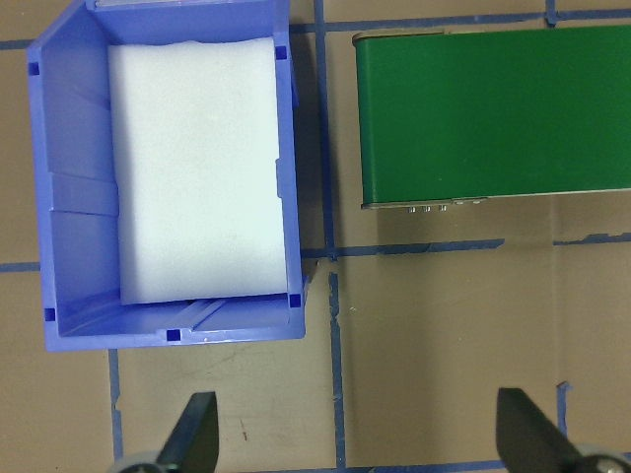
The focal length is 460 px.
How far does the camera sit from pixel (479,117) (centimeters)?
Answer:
Maybe 41.3 centimeters.
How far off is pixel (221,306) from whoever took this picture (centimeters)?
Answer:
About 43.7 centimeters from the camera.
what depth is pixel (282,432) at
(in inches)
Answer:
The camera is 19.5 inches from pixel (282,432).
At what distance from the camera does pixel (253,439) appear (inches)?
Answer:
That's 19.6 inches.
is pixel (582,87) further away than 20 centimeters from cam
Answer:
Yes.
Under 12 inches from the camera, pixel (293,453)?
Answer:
No.
